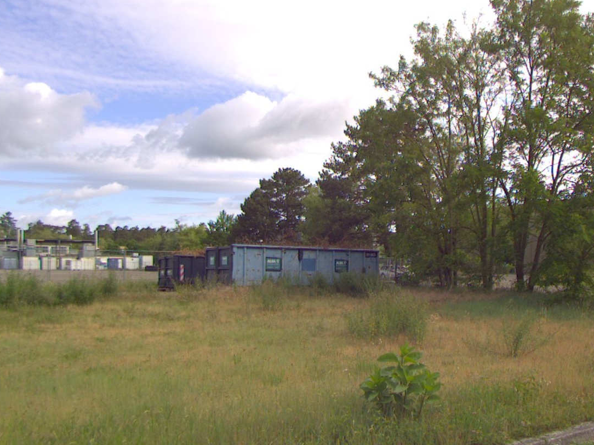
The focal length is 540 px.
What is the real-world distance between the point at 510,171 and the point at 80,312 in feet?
38.9

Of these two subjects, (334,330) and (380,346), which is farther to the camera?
(334,330)

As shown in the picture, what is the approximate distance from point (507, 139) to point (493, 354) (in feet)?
28.4

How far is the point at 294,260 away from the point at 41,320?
383 inches

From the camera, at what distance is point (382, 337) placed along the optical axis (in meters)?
9.40

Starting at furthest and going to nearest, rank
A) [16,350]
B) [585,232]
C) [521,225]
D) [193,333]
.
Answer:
1. [521,225]
2. [585,232]
3. [193,333]
4. [16,350]

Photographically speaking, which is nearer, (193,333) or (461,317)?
(193,333)

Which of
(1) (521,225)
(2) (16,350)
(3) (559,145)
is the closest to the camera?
(2) (16,350)

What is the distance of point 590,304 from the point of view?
13.0m

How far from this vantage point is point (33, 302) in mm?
14188

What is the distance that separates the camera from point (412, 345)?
9.03 metres

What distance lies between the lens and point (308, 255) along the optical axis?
20.5 meters

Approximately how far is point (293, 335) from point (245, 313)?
3.21 m

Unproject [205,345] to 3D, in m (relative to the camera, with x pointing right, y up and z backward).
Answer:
(-1.49, -1.96, -8.95)

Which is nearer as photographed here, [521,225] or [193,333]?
[193,333]

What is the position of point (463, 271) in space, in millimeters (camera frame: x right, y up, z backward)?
(5631, -1577, -17716)

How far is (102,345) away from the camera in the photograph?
917 cm

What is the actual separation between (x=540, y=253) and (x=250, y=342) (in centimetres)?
1049

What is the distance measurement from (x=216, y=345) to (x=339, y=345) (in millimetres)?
2027

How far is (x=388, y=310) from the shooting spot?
10.7 meters

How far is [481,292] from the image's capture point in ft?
51.0

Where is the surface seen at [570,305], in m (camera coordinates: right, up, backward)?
(7.06, -2.05, -13.30)

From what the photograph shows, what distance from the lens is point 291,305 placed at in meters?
14.6
